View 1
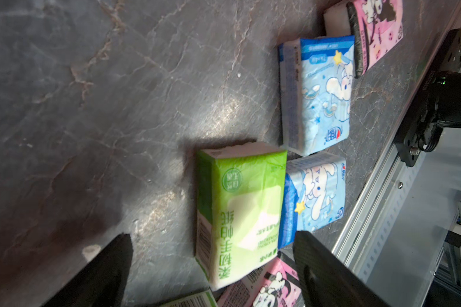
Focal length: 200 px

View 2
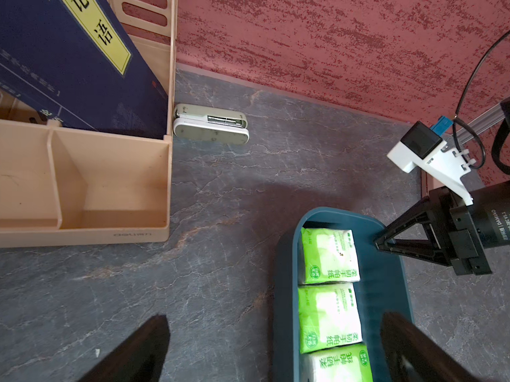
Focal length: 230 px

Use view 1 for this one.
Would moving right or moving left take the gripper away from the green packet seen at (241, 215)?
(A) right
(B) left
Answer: (B) left
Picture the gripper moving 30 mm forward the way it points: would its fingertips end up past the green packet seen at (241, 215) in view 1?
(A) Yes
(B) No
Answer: (A) Yes
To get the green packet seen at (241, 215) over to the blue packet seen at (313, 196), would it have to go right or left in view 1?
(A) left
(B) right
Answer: (B) right
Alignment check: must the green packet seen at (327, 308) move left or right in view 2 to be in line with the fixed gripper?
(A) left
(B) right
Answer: (A) left
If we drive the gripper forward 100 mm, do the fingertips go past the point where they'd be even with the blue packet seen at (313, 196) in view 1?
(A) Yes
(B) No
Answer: (A) Yes
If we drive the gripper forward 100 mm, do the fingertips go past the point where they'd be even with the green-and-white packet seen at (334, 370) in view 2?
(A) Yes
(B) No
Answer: (A) Yes
